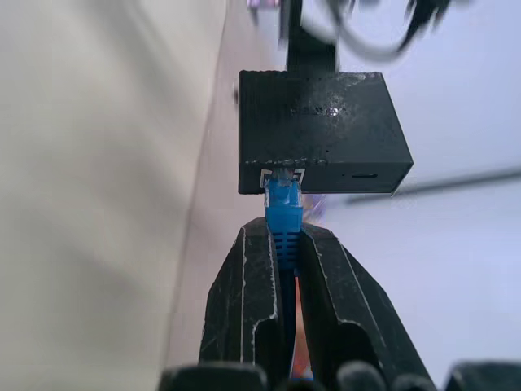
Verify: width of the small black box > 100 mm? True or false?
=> False.
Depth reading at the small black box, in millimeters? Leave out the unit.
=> 113
